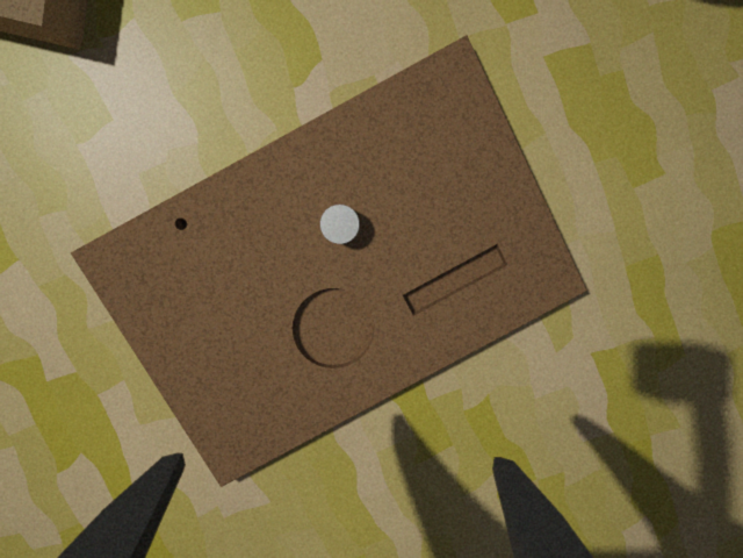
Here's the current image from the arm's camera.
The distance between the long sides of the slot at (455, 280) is 11 mm.
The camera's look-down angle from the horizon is 81 degrees.
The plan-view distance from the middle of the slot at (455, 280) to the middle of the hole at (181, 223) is 127 mm.
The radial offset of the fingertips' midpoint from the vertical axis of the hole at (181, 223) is 91 mm.
